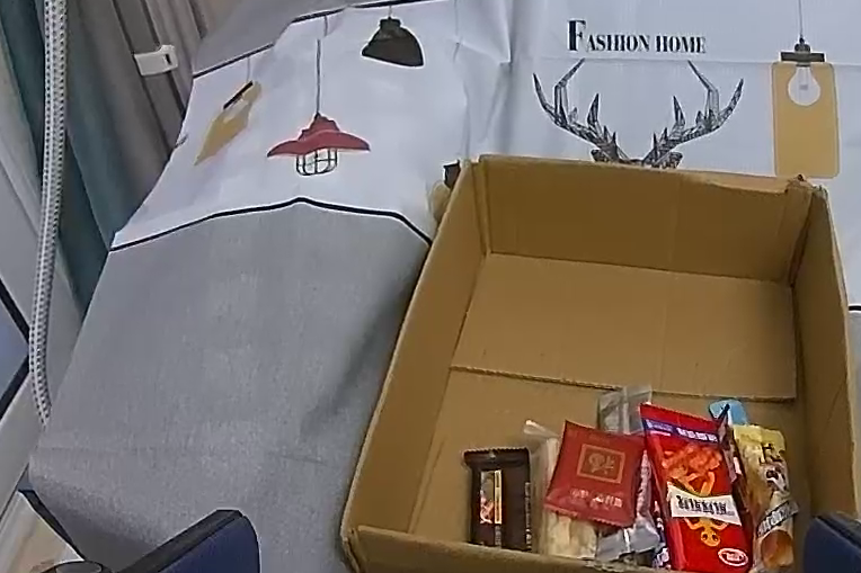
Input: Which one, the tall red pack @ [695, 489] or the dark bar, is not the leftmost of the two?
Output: The tall red pack.
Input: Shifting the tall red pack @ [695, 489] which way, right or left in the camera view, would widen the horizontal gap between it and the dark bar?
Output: Right.
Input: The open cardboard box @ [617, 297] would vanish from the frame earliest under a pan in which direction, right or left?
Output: Left.
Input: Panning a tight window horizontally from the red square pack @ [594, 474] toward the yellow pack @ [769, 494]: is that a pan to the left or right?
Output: Right.
